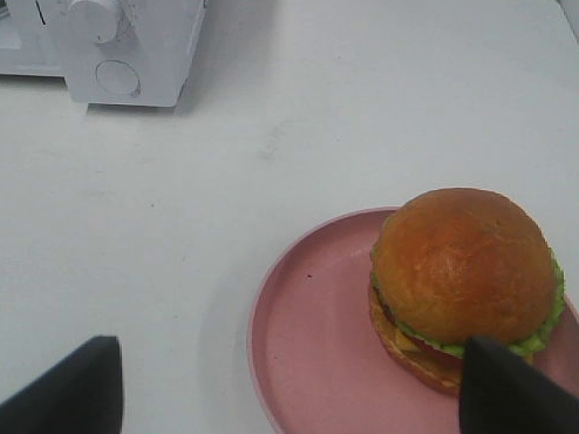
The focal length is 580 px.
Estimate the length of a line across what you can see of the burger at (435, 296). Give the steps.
Real span ≈ 11.2 cm
Edge pixels: (373, 323), (550, 247)
Span in pixels = √((550 - 373)² + (323 - 247)²) = 193 px
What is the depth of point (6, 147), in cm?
50.2
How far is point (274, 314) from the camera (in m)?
0.387
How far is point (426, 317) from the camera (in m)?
0.306
